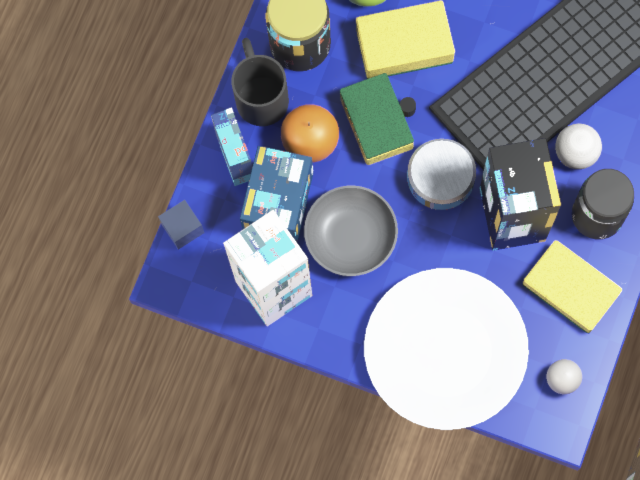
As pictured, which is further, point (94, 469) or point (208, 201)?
point (94, 469)

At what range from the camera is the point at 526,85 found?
215.6 centimetres

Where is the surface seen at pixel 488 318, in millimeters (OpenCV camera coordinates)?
(207, 96, 2091)

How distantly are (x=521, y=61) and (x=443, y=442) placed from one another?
2.896 ft

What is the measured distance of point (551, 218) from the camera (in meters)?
2.011

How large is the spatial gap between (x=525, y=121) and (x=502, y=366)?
0.314 meters

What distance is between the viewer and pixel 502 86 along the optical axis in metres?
2.156

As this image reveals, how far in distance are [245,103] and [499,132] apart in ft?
1.061

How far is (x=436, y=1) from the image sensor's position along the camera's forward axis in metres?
2.165

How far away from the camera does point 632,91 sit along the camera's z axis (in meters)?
2.168

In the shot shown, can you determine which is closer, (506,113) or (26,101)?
(506,113)

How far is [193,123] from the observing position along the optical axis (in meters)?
2.991

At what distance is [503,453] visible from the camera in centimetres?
283.3

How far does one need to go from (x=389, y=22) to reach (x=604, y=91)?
28.6 cm

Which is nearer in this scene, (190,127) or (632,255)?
(632,255)

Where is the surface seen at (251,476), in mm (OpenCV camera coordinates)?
(-114, 394, 2834)

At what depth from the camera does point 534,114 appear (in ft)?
7.040

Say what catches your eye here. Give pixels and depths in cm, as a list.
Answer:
- mug (259, 88): 217.7 cm
- box (269, 267): 191.9 cm
